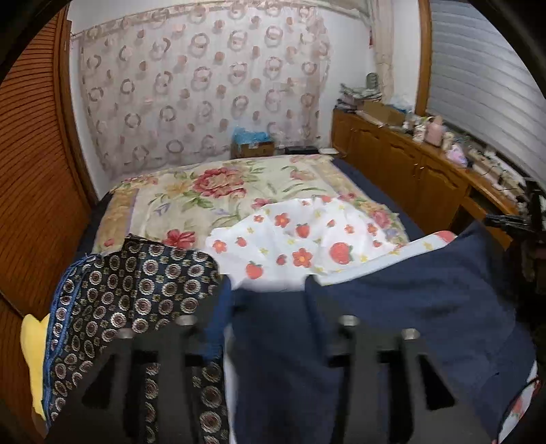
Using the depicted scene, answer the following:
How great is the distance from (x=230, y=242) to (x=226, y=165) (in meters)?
0.714

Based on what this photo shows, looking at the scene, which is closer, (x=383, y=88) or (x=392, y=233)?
(x=392, y=233)

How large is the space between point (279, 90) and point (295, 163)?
844 mm

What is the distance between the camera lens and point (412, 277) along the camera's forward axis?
257mm

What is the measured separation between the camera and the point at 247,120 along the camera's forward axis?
162.0 cm

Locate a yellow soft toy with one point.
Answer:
(32,345)

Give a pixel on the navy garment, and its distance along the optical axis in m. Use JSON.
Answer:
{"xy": [427, 301], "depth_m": 0.224}

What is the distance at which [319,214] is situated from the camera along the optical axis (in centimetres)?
68.0

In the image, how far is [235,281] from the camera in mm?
515

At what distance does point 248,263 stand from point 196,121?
146.6 cm

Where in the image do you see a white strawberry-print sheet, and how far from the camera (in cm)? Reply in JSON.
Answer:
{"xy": [300, 239], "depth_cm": 63.9}

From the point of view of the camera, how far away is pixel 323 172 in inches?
43.70

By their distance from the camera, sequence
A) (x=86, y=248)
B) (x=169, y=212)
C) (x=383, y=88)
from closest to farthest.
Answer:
1. (x=86, y=248)
2. (x=169, y=212)
3. (x=383, y=88)

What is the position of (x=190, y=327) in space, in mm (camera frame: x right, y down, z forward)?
(-29, 38, 72)

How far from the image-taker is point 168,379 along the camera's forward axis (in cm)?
4.7

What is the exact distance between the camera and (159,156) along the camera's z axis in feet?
5.176

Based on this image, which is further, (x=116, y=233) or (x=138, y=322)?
(x=116, y=233)

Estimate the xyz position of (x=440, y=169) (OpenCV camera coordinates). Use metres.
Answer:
(1.042, -0.365, 0.911)

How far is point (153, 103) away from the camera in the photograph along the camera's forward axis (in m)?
1.283

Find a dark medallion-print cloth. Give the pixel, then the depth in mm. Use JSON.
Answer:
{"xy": [130, 301], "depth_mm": 153}

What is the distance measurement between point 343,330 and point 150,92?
1.861 metres
